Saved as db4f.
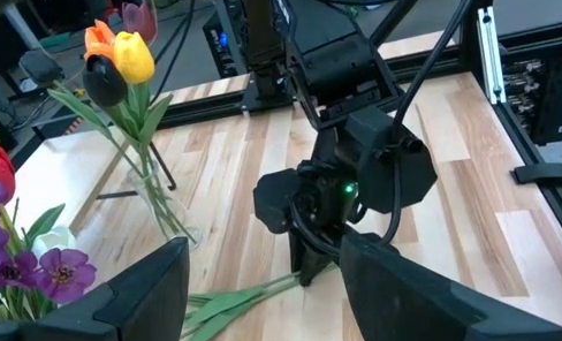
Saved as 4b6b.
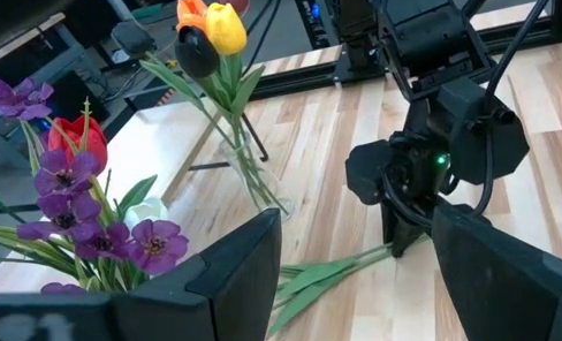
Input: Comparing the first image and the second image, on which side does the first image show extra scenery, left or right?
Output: right
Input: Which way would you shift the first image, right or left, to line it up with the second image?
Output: right
